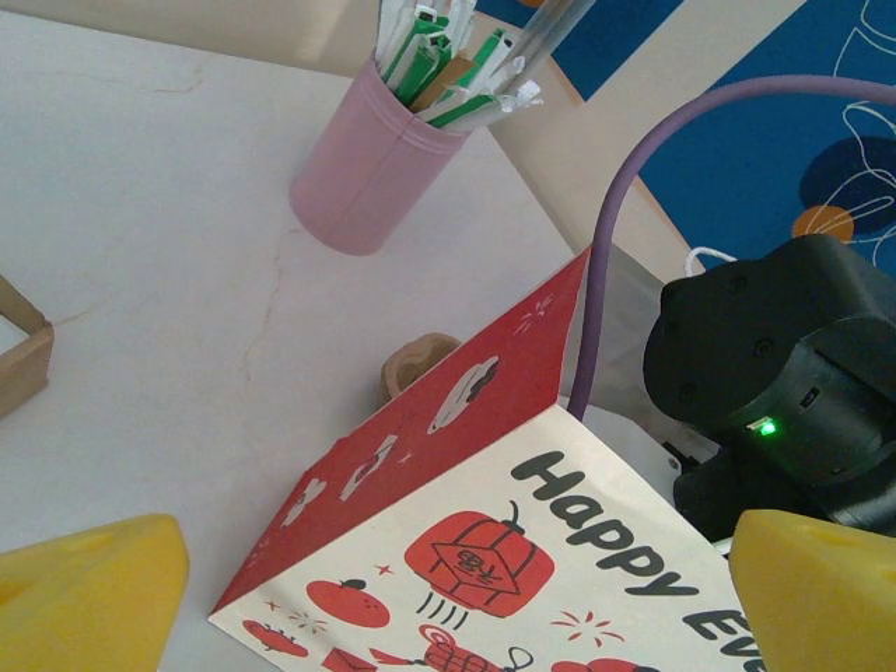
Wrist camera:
Query: If we only count the gripper's forward direction, how far is the red-patterned paper bag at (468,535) from the fingertips (mm)? Digits only.
Result: 70
Query: is it lined up with the red-patterned paper bag within 40 mm or not
Reply YES or NO.
Result: NO
